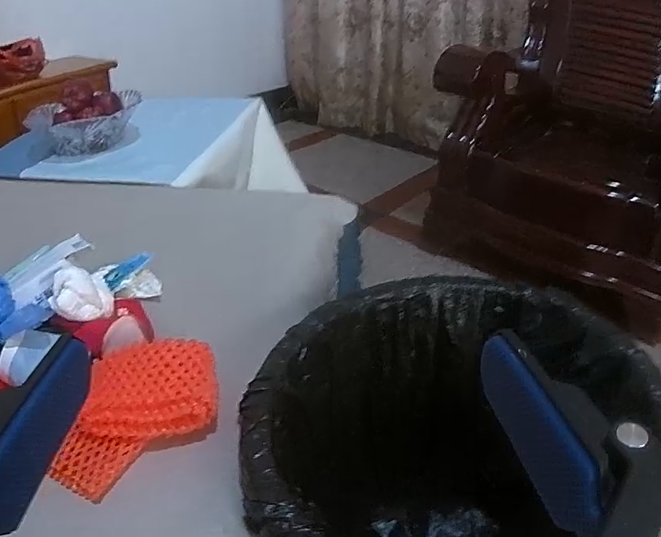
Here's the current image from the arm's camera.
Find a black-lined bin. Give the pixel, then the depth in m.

column 444, row 447, 0.53 meters

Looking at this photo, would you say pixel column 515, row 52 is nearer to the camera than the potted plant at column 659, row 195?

Can't see any potted plant

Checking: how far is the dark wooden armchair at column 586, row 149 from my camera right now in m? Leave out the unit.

1.37

